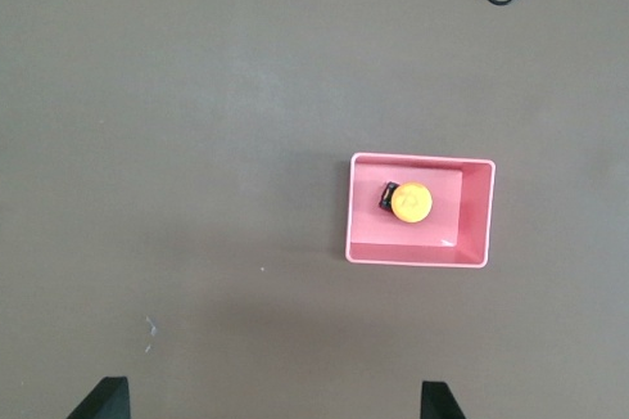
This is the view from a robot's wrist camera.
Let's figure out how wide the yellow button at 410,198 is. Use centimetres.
3.9 cm, roughly.
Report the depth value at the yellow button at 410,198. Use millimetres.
Estimated at 481 mm.
